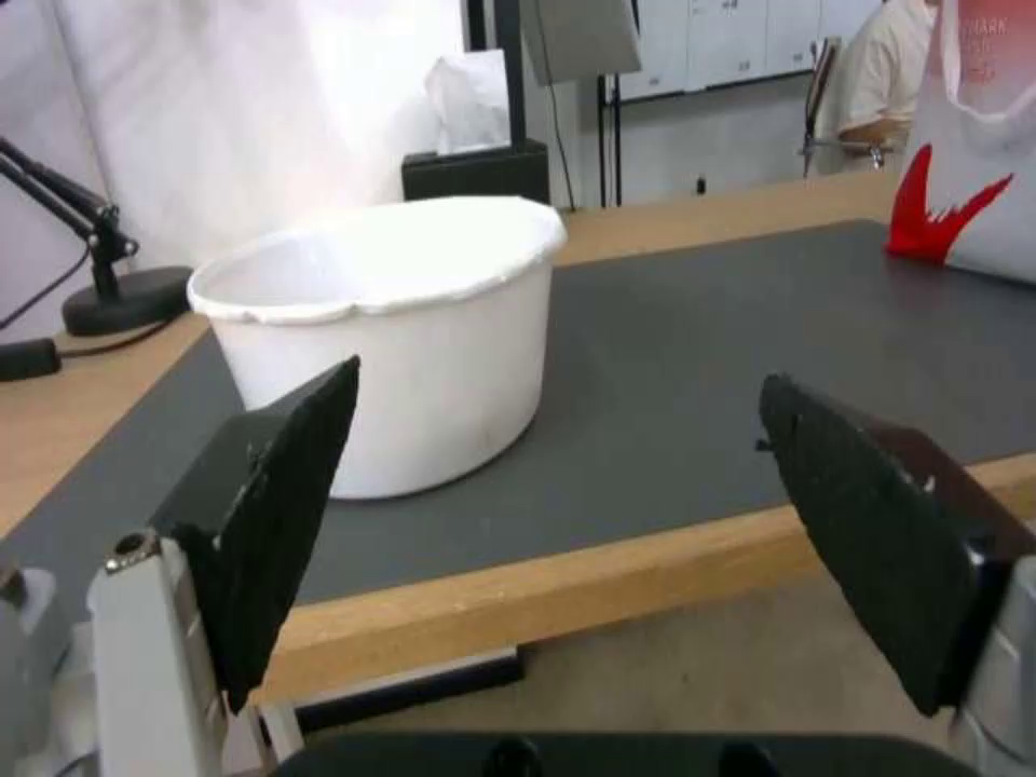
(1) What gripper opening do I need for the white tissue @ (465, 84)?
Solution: approx. 10.1 centimeters
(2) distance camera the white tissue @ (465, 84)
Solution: approx. 71.8 centimeters
